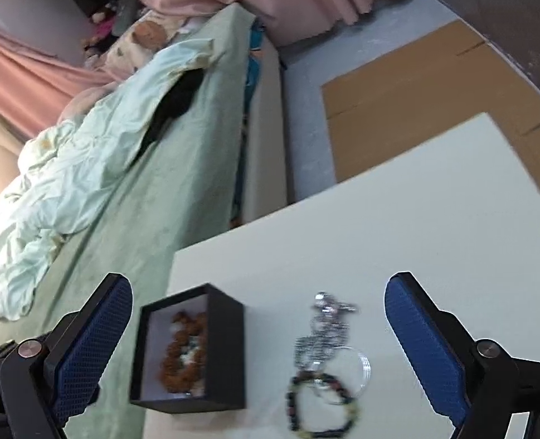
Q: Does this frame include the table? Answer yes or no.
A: Yes.
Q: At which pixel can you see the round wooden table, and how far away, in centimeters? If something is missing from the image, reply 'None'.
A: None
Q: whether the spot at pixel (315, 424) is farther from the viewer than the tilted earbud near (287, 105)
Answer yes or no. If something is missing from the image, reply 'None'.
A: None
